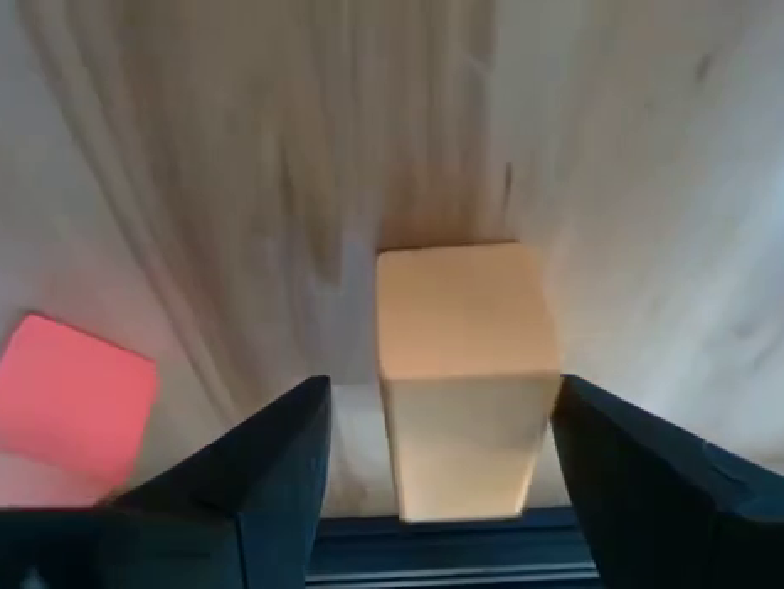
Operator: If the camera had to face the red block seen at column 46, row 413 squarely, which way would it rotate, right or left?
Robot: left
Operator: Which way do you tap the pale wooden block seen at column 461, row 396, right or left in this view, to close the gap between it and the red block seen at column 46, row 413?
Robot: left
